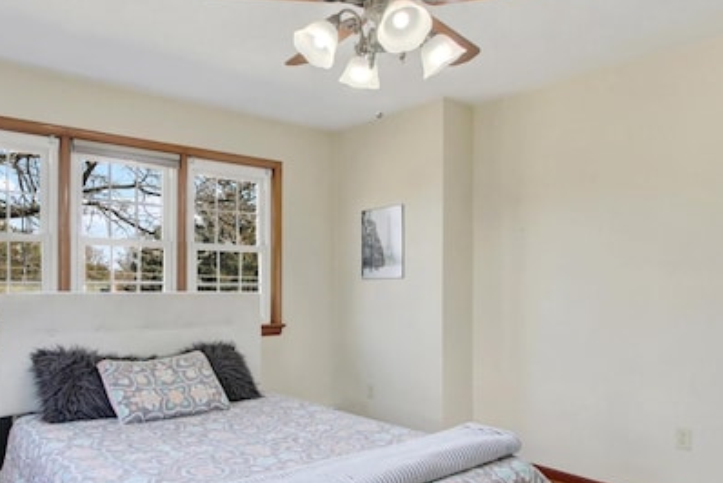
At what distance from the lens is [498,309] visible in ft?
13.1

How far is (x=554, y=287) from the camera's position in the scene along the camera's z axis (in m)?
3.72

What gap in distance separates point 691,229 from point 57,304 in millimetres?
3430

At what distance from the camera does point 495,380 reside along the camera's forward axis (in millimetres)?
3966

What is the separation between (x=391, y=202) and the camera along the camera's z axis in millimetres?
4261

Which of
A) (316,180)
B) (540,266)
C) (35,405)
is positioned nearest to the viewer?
(35,405)

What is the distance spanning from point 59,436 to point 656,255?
322 cm

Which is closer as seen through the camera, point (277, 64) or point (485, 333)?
point (277, 64)

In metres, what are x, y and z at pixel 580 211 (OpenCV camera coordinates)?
(1.30, -0.17, 3.64)

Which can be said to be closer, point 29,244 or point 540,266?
point 29,244

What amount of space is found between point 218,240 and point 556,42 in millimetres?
2439

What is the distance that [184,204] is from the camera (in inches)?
148

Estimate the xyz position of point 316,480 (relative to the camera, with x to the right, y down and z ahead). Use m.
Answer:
(-0.14, 0.74, 1.67)

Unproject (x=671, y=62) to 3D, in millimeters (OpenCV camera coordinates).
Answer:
(1621, -941, 3338)

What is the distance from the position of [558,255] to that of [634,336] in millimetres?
642

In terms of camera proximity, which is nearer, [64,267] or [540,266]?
[64,267]

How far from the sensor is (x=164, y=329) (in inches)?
129

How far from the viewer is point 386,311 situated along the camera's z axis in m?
4.23

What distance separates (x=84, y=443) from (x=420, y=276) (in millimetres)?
2493

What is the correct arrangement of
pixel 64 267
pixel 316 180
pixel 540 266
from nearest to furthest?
pixel 64 267 < pixel 540 266 < pixel 316 180

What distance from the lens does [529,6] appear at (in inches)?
107

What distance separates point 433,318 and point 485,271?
51cm

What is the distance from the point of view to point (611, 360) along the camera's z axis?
3.46m
